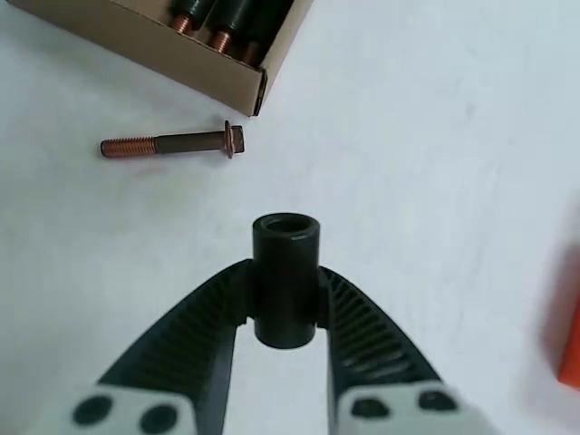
Prompt: I'd like to know the width of the sleeve at (285, 249). Reply in plain English.
Response: The true width of the sleeve at (285, 249) is 2.3 cm.

Prompt: What is the real-world size of the sleeve at (285, 249) at its longest? Reply in plain English.
Response: The actual length of the sleeve at (285, 249) is close to 4.4 cm.

Prompt: distance from camera to the sleeve at (285, 249)? Reply in plain English.
Response: The z-distance from the camera to the sleeve at (285, 249) is 12.0 cm.

